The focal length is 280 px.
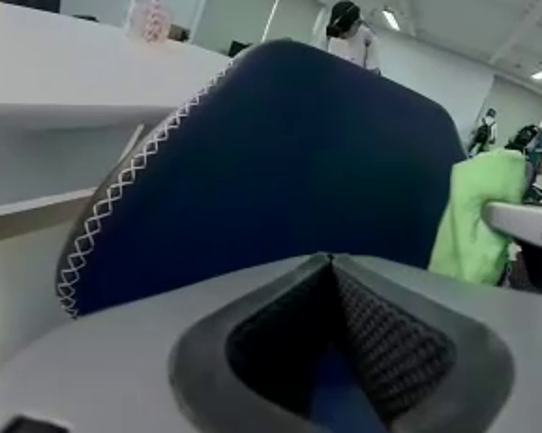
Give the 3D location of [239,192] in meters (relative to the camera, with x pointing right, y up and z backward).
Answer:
(-0.022, 0.016, -0.202)

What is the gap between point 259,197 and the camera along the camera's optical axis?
20.8cm

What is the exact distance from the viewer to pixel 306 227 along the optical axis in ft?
0.733

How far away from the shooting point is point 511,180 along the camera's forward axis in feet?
0.691

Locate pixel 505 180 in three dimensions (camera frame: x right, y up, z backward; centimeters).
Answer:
(21.7, 1.9, -21.3)

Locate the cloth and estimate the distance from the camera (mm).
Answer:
(477, 212), 236 mm

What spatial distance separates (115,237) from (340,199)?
0.539 feet

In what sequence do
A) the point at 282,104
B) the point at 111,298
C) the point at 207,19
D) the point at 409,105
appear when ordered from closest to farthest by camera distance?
1. the point at 111,298
2. the point at 282,104
3. the point at 409,105
4. the point at 207,19

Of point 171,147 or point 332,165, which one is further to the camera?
point 332,165

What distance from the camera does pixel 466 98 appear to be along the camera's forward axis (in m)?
3.750

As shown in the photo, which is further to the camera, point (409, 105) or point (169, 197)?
point (409, 105)

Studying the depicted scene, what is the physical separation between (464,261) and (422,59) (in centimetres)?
503.8

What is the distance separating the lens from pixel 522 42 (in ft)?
9.221

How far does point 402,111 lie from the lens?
254 mm

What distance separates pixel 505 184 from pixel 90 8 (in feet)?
11.077

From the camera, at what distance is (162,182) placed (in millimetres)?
179

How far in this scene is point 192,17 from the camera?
297.5cm
